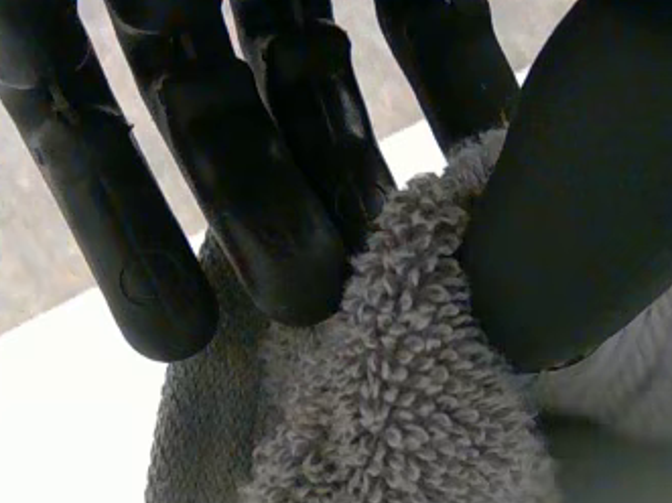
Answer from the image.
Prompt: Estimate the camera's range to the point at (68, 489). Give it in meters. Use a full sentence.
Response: From the viewpoint of this photo, the point at (68, 489) is 0.34 meters away.

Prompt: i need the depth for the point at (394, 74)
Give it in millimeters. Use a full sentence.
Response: Along the camera's viewing axis, the point at (394, 74) is 663 millimeters out.

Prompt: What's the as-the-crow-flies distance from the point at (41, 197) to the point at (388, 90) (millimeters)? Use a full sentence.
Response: The distance of the point at (41, 197) from the point at (388, 90) is about 284 millimeters.

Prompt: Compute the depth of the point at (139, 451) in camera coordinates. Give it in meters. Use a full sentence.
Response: The distance from the camera to the point at (139, 451) is 0.34 meters.

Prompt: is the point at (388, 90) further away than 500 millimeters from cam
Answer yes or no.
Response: yes

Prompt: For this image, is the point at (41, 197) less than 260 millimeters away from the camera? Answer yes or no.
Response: no

